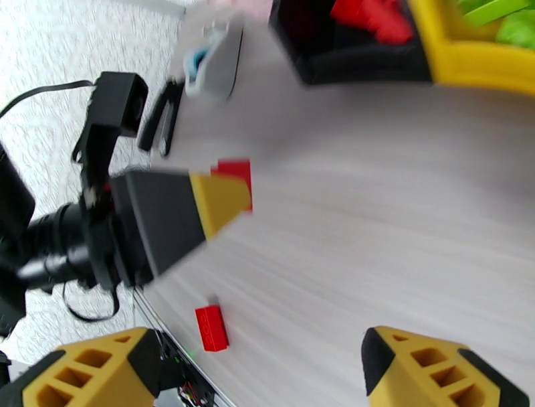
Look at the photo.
The side-to-side move that centers the gripper on the white-and-blue box @ (210, 56) is 7.4 cm left.
Counting only the direction the gripper points, the white-and-blue box @ (210, 56) is ahead of the jaw tips by 32.2 cm.
To face the white-and-blue box @ (210, 56) head-on, the arm should shift in its camera frame up.
